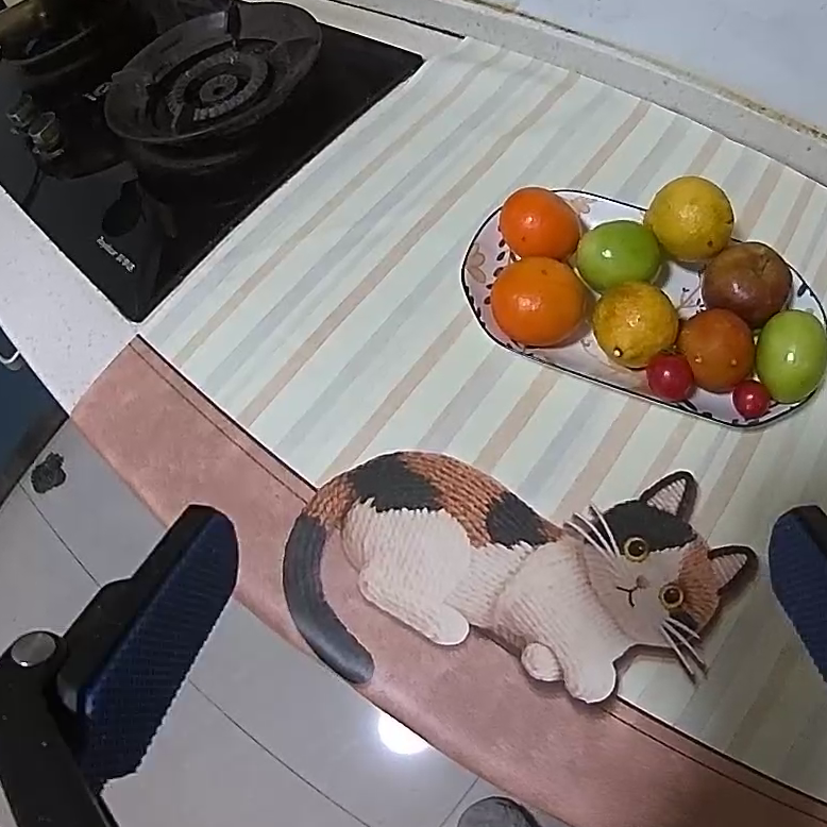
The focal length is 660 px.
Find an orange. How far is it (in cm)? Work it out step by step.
Position in the image: (534, 294)
Opposite edges: (491, 301), (585, 301)
Size in pixels = 585 - 491 = 94 px
Actual size ≈ 6.2 cm
Distance = focal length · actual size / size in pixels = 660 · 6.2 / 94 = 43.5 cm
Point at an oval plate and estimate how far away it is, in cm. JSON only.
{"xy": [580, 357], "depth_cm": 45.4}
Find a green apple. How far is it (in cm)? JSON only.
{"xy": [793, 338], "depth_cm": 39.6}
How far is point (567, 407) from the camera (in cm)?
44.6
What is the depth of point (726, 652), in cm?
35.2
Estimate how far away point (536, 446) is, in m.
0.43
